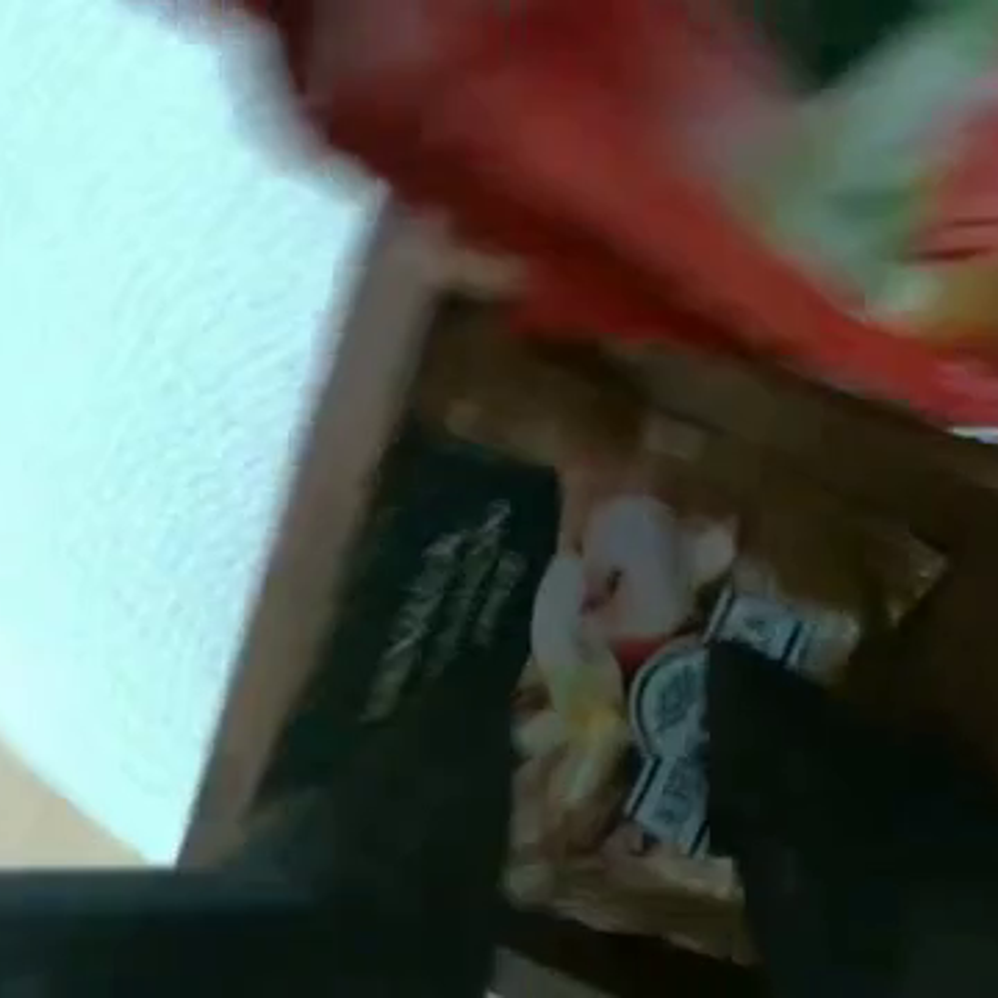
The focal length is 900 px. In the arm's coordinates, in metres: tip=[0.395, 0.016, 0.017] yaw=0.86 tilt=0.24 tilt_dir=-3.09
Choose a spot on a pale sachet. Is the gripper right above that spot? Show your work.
Pale sachet: at (636, 680)
Spot straight below the gripper: (600, 665)
Gap right in the image: about 0.005 m
Gap up in the image: about 0.004 m
Image right, in the arm's axes = (cos(yaw), sin(yaw)) = (cos(0.86), sin(0.86)) = (0.652, 0.758)
Image up, in the arm's axes = (-sin(yaw), cos(yaw)) = (-0.758, 0.652)
Move = gap right * image right + gap up * image up = 0.005 * (0.652, 0.758) + 0.004 * (-0.758, 0.652) = (0.000, 0.006) m
Goal = tip + move = (0.395, 0.016) + (0.000, 0.006) = (0.395, 0.022) m
Length of the move = sqrt(0.000^2 + 0.006^2) = 0.006 m
Lined up (within 0.02 m)? 0.006 < 0.02, so yes
